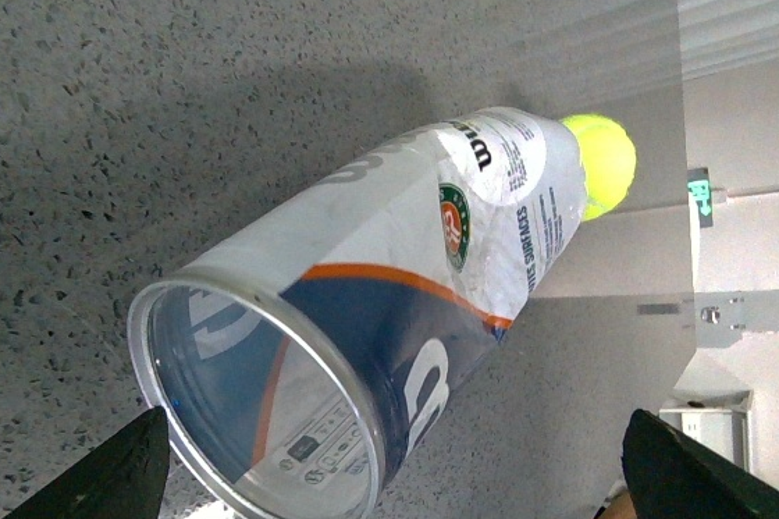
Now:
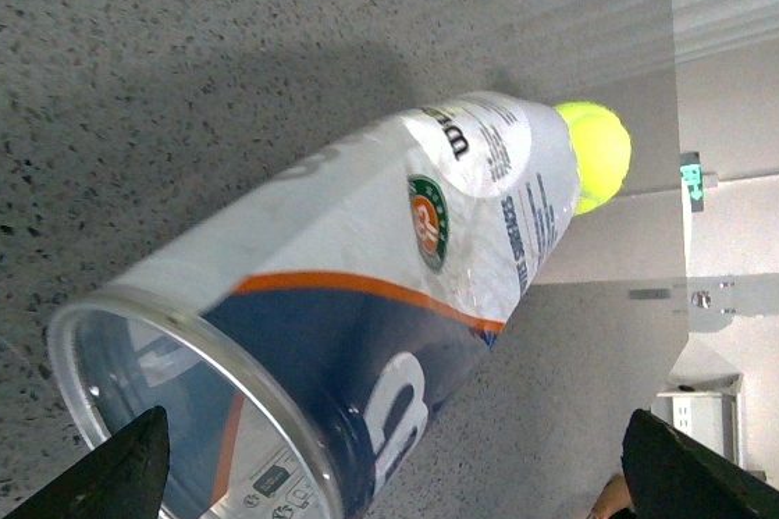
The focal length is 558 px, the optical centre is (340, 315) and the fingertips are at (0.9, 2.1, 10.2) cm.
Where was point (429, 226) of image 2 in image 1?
[453, 229]
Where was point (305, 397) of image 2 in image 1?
[361, 367]
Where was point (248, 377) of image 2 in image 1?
[319, 347]
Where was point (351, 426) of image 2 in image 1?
[394, 395]
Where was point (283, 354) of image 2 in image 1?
[344, 330]
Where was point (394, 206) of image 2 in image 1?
[428, 210]
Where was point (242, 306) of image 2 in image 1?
[311, 289]
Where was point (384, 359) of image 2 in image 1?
[419, 342]
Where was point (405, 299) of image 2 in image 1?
[435, 292]
